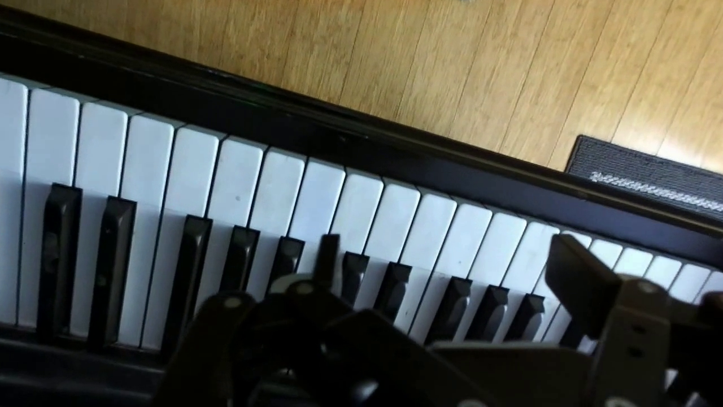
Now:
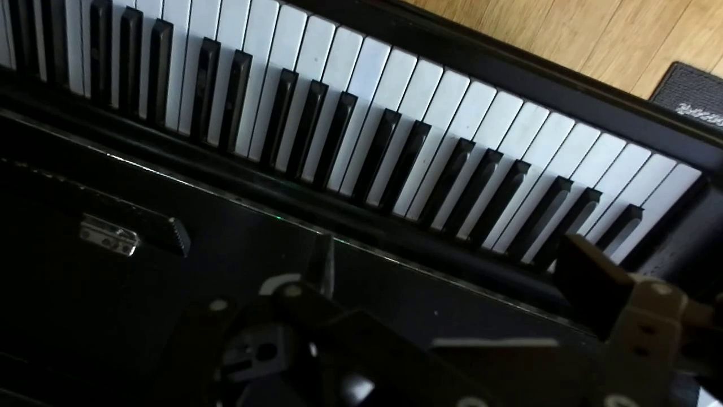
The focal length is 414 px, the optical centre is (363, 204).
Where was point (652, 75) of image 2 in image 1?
[562, 149]
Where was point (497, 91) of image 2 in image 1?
[493, 213]
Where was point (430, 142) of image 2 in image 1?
[412, 289]
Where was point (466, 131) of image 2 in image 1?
[458, 267]
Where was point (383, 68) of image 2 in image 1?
[337, 199]
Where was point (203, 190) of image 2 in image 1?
out of view
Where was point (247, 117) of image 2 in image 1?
[134, 290]
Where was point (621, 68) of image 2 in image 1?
[535, 145]
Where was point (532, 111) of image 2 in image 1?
[539, 232]
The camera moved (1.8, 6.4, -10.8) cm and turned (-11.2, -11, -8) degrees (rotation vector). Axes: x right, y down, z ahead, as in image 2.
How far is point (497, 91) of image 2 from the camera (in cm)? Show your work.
Same point in image 1: (493, 213)
Lens distortion: small
Without the rotation = (493, 213) rotated by (11.2, 11, 8) degrees = (592, 155)
Shift in x = 592 - 497 = 95 px
Pixels from centre = 592 - 363 = 229 px
Depth = (focal length × move right - pixels from centre × move ahead) / shift = (414 × 1.8 - 229 × (-10.8)) / 95 = (745.2 - (-2473.2)) / 95 = 3218.4 / 95 = 33.9 cm
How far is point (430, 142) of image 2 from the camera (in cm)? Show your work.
Same point in image 1: (412, 289)
Lens distortion: small
Without the rotation = (412, 289) rotated by (11.2, 11, 8) degrees = (486, 220)
Shift in y = 220 - 142 = 78 px
Pixels from centre = 220 - 204 = 16 px
Depth = (focal length × move down - pixels from centre × move ahead) / shift = (414 × 6.4 - 16 × (-10.8)) / 78 = (2649.6 - (-172.8)) / 78 = 2822.4 / 78 = 36.2 cm
